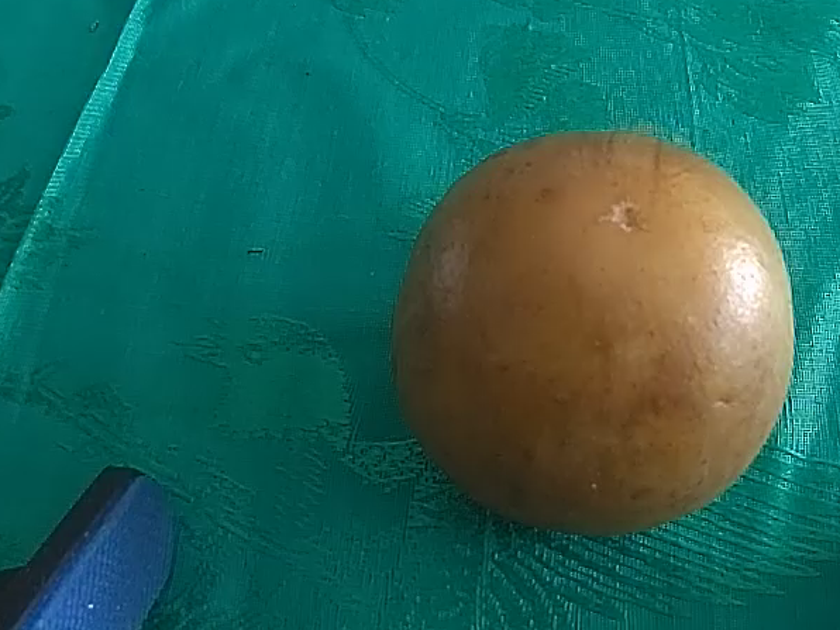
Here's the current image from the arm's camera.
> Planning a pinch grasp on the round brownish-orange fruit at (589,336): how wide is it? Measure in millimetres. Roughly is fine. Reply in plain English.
The estimated width of the round brownish-orange fruit at (589,336) is 44 mm.
